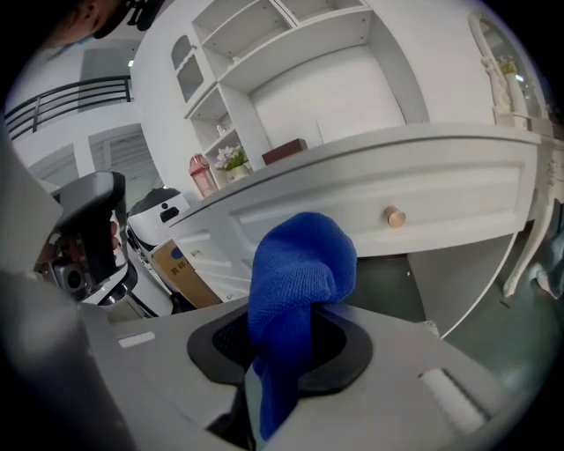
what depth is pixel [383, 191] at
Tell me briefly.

12.2 centimeters from the camera.

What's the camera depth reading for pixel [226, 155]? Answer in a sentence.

Pixel [226, 155] sits about 55.2 centimeters away.

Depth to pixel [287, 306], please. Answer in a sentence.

Pixel [287, 306] sits about 6.8 centimeters away.

